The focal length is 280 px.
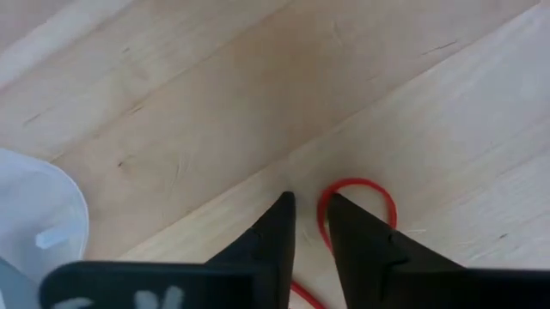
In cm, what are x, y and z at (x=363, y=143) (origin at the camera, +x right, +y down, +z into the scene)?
(2.6, -0.4, 8.5)

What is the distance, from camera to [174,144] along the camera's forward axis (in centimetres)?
8.9

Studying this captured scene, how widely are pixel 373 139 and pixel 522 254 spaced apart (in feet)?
0.18

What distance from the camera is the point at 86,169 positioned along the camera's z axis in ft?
0.30

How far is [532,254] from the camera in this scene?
0.269 ft

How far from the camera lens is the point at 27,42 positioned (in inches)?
3.49

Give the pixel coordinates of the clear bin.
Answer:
[35,214]

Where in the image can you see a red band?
(357, 202)

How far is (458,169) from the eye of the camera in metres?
0.08

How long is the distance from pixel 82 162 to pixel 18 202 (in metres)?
0.02

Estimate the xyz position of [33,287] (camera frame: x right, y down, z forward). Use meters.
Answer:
(-0.087, 0.046, 0.099)

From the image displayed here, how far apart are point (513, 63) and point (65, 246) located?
0.15 m

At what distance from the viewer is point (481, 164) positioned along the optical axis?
0.265 feet

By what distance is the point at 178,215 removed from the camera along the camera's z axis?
0.09 meters

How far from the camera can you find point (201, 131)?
88 millimetres

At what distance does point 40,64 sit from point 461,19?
0.13 m
